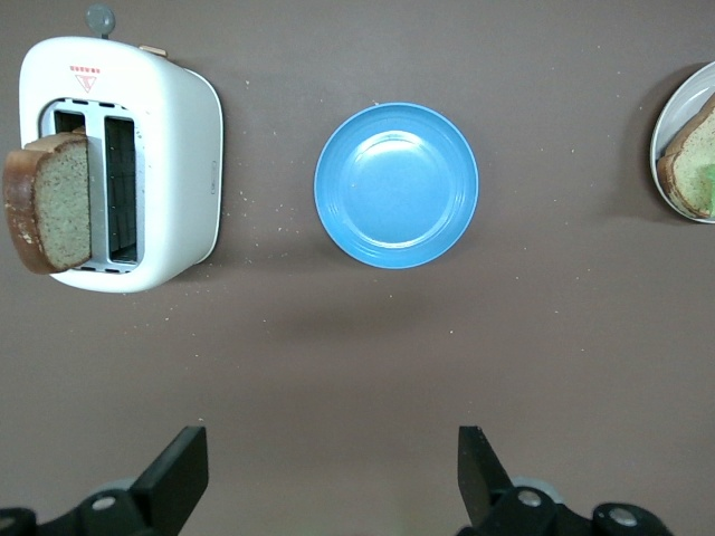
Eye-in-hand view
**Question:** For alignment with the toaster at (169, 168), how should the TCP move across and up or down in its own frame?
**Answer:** 16.1 cm to the left and 13.6 cm up

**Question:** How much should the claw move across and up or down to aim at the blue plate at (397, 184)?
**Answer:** 5.4 cm to the right and 13.8 cm up

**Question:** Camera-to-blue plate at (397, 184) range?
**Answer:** about 54.0 cm

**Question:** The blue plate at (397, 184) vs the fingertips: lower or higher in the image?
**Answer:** higher

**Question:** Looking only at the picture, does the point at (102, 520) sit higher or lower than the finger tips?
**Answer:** lower

